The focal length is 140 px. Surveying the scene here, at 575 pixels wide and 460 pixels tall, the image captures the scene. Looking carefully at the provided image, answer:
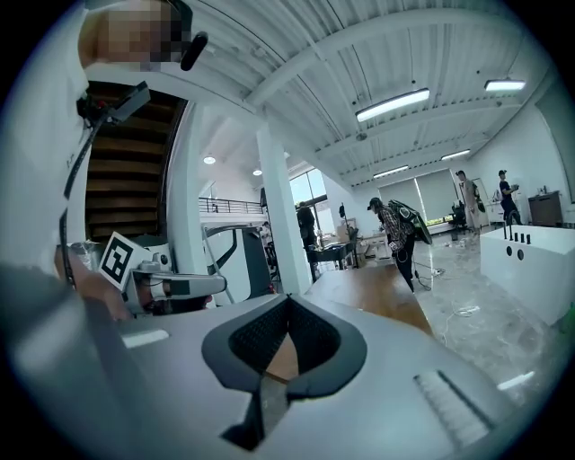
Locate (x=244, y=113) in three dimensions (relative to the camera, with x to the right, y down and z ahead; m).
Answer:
(-0.533, -1.380, 1.309)

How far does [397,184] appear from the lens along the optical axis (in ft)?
14.269

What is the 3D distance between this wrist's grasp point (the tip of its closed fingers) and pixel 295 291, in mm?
1389

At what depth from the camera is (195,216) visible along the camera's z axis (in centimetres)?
89.8

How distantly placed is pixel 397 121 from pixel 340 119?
1094 mm

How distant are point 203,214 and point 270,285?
20.145 ft

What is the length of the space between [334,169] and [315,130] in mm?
1841

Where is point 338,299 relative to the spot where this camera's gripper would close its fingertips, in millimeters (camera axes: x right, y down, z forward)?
(262, 319, 528)

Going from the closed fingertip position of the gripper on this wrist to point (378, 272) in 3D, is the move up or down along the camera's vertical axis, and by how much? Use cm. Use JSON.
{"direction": "down", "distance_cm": 26.0}

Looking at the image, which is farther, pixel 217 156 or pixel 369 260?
pixel 217 156

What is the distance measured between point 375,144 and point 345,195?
3.328 m

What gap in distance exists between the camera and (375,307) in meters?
0.464

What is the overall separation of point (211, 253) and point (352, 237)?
2751mm

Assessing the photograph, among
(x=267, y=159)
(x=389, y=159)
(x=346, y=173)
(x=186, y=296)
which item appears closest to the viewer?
(x=186, y=296)

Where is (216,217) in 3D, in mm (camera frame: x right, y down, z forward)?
(-3775, -522, 6526)

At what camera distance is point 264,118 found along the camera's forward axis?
150.9cm

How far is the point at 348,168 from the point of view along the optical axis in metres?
3.828

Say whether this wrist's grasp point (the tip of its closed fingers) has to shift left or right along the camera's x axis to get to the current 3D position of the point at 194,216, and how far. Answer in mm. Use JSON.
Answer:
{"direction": "left", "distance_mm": 698}

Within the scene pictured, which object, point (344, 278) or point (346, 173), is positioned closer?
point (344, 278)

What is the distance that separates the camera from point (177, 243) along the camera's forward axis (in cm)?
122.0

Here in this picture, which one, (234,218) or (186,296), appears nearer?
(186,296)

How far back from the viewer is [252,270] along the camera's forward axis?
1447mm

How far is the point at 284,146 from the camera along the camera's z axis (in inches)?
81.11

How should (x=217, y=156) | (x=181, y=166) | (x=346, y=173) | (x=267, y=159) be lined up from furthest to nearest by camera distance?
(x=217, y=156) > (x=346, y=173) > (x=267, y=159) > (x=181, y=166)

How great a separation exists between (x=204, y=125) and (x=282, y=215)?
4.896 meters

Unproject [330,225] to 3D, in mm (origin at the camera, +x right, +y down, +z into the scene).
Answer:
(2057, -100, 6621)

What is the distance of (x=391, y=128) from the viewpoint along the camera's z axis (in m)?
1.777
